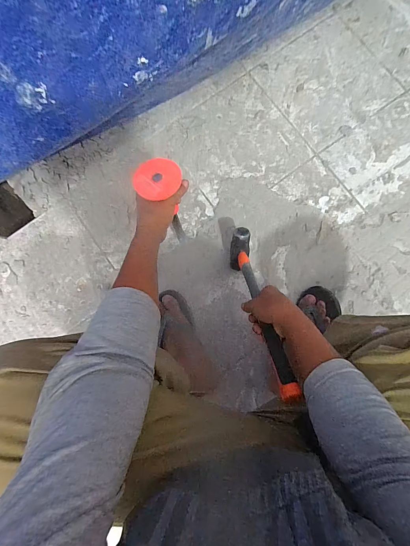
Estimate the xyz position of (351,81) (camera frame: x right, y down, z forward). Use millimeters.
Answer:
(395, -515, 745)

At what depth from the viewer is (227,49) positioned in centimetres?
59.1

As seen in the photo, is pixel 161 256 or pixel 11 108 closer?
pixel 11 108

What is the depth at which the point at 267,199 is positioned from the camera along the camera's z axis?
2.334 ft

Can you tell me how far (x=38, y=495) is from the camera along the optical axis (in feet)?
0.596

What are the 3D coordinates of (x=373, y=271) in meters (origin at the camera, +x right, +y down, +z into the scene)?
(0.412, -0.003, 0.675)

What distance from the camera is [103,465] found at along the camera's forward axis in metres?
0.213

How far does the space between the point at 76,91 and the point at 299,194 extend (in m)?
0.529

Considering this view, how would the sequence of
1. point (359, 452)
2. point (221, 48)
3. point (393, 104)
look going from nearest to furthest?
point (359, 452), point (221, 48), point (393, 104)

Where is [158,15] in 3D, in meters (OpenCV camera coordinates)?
(-0.069, -0.382, 0.410)

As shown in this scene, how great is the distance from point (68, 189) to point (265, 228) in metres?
0.528

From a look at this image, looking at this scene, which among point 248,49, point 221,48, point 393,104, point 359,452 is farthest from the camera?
point 393,104

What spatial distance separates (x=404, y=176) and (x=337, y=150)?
179 mm

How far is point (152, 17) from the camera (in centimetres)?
40.9

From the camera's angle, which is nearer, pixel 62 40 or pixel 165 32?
pixel 62 40

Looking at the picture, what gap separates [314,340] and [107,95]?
52.2 cm

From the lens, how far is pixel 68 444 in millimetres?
212

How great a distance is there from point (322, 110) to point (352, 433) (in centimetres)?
76.3

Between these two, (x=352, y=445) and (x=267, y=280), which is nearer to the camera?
(x=352, y=445)

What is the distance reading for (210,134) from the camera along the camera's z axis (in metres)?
0.744

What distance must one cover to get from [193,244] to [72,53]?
421mm

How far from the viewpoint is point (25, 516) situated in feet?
0.562

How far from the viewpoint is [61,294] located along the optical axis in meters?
0.702
